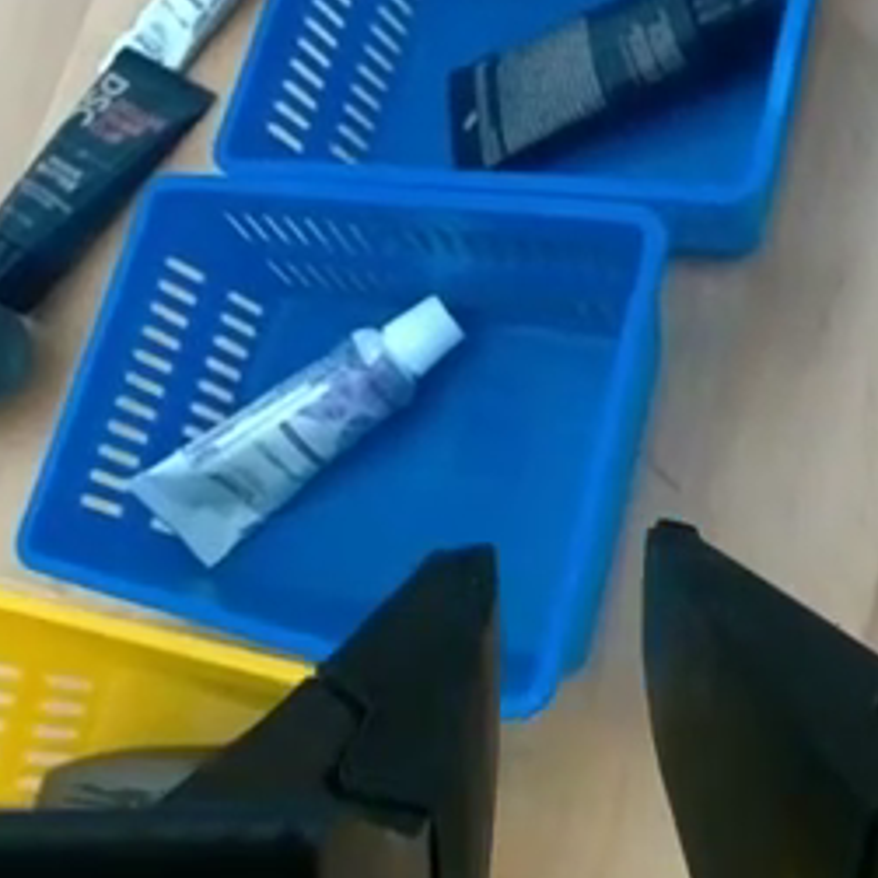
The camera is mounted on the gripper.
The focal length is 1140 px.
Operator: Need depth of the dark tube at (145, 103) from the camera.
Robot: Depth: 40.3 cm.
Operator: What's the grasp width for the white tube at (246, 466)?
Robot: The white tube at (246, 466): about 2.5 cm.
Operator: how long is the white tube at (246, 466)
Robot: Somewhere around 9.8 cm.
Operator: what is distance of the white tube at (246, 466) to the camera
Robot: Looks like 31.2 cm.
